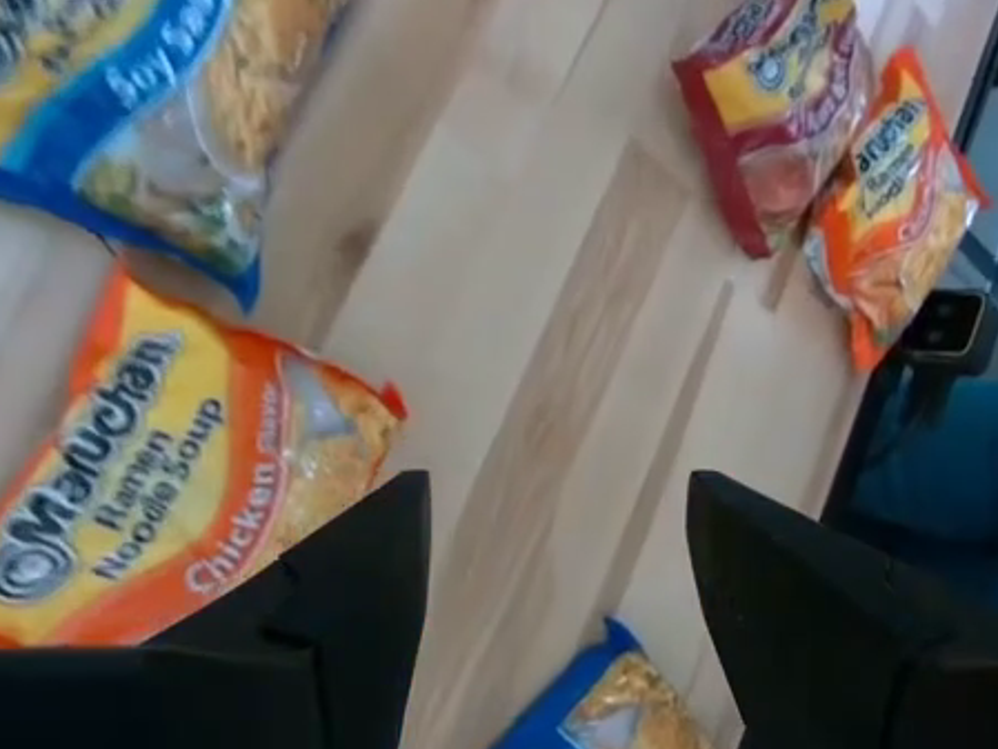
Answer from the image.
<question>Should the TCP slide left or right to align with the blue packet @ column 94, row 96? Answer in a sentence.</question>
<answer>Horizontally, the blue packet @ column 94, row 96 is offset from the gripper to the left.</answer>
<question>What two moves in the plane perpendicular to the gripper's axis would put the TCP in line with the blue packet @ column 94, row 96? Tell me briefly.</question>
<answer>Shift 4.9 in left and 2.5 in up.</answer>
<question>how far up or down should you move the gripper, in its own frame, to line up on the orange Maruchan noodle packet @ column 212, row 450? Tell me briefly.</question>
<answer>It's 1.6 in down in the gripper's frame.</answer>
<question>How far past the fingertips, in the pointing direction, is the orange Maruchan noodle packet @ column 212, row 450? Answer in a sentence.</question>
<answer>The axial distance from the jaws to the orange Maruchan noodle packet @ column 212, row 450 is 4.1 in.</answer>
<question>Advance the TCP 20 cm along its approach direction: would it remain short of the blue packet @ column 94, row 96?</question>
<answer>Nope</answer>
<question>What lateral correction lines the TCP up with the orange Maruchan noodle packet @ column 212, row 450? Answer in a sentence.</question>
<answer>For the fingers to line up with the orange Maruchan noodle packet @ column 212, row 450, the hand should shift 3.9 in left.</answer>
